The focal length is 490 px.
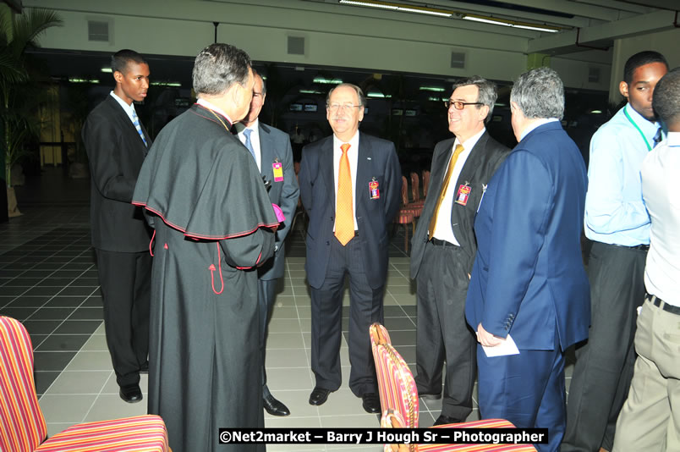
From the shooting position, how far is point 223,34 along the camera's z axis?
12.1 m

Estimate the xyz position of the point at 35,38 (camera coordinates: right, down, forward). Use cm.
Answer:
(-693, -427, 1112)

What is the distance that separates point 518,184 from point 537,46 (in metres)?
14.3

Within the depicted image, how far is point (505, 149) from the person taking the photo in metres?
2.69

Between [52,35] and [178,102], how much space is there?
4.21m

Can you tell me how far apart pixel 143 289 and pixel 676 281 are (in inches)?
115

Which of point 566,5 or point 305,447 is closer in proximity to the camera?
point 305,447

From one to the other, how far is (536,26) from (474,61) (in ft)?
6.52

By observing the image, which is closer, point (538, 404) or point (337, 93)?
point (538, 404)

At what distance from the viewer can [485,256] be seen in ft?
6.89

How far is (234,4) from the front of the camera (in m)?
11.8

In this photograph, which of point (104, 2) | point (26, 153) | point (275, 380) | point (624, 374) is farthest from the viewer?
point (104, 2)

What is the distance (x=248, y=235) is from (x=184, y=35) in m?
11.7

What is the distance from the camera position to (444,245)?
279 centimetres

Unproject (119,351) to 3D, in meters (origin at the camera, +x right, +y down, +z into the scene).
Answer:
(-1.38, 0.79, 3.05)

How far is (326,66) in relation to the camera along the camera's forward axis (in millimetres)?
13188

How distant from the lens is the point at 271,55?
12.5 m

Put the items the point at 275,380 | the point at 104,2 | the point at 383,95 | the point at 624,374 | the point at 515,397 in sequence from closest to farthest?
the point at 515,397, the point at 624,374, the point at 275,380, the point at 104,2, the point at 383,95

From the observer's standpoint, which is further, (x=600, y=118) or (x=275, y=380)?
(x=600, y=118)

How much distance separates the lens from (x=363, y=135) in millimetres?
3078

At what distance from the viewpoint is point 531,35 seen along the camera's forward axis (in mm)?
14344

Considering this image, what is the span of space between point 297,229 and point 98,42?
701cm

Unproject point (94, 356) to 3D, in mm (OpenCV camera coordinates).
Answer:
(-1870, 994, 3711)
